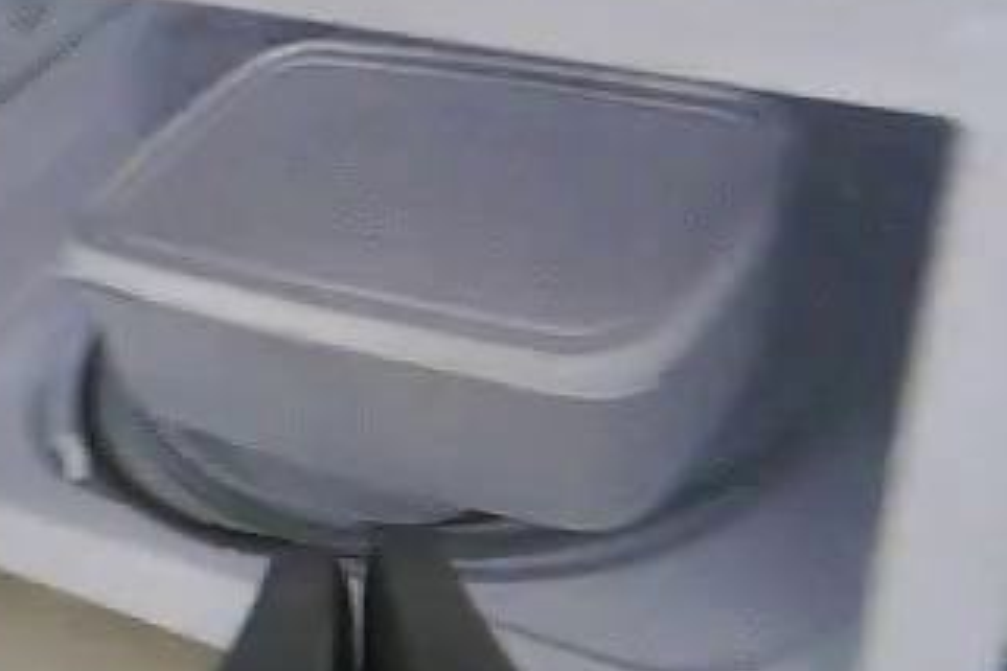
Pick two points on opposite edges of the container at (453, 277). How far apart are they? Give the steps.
Real size ≈ 19.3 cm
Opposite edges: (81, 215), (761, 328)
Size in the image = √((761 - 81)² + (328 - 215)²) = 689 px
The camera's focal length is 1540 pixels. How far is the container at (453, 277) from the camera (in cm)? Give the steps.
Depth = focal length × real size / size in the image = 1540 × 19.3 / 689 = 43.1 cm
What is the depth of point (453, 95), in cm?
48.5
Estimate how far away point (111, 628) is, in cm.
47.1
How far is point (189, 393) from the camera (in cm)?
44.3
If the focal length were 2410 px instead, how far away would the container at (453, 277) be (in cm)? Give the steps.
Depth = focal length × real size / size in the image = 2410 × 19.3 / 689 = 67.5 cm
